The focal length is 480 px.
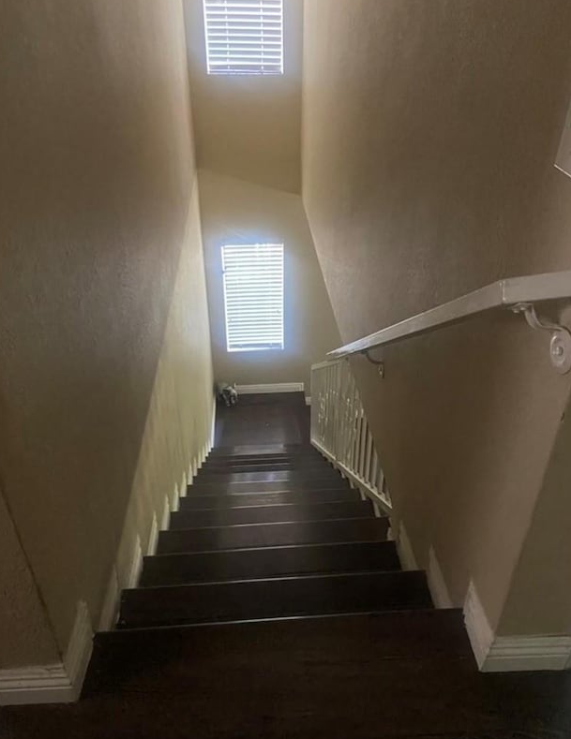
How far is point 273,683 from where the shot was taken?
1173 millimetres

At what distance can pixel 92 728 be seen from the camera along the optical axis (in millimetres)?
1082

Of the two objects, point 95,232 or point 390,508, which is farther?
point 390,508

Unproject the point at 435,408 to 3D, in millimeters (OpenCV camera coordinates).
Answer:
(455, 120, 1449)

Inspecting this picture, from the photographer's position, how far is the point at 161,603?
1.55 meters

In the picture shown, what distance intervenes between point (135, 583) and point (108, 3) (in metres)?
1.98

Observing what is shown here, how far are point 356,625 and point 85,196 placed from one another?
136cm

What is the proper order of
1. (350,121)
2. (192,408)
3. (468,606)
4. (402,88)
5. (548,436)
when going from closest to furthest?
(548,436)
(468,606)
(402,88)
(350,121)
(192,408)

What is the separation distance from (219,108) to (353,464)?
3379mm

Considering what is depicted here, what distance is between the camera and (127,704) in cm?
112

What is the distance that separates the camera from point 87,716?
1.10 m

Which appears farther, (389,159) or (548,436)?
(389,159)

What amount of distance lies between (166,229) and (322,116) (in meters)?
1.44

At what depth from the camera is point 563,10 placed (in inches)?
28.2

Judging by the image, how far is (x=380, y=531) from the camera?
7.09 ft

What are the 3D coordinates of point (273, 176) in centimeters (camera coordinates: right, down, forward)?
(-12, -192, 479)

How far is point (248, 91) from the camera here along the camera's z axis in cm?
427

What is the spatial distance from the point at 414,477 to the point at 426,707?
28.6 inches

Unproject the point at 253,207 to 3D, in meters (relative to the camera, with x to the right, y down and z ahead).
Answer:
(-0.34, -1.73, 5.13)

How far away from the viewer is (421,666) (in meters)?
1.21

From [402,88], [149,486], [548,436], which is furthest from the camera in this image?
[149,486]

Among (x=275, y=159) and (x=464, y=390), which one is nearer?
(x=464, y=390)

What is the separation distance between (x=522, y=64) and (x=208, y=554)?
1.79 metres
